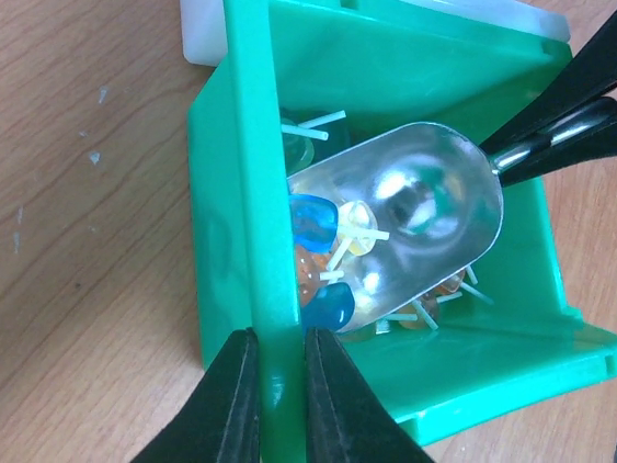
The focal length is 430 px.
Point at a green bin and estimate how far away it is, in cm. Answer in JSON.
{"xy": [318, 45], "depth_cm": 12.9}
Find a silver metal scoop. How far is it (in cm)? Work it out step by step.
Pixel: (430, 185)
Opposite edges: (436, 124), (491, 244)
Size in the image = √((491 - 436)² + (244 - 124)²) = 132 px
Actual size ≈ 5.1 cm
Depth = focal length × actual size / size in the image = 430 × 5.1 / 132 = 16.6 cm
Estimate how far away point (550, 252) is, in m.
0.19
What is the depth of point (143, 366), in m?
0.15
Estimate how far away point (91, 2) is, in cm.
16.3
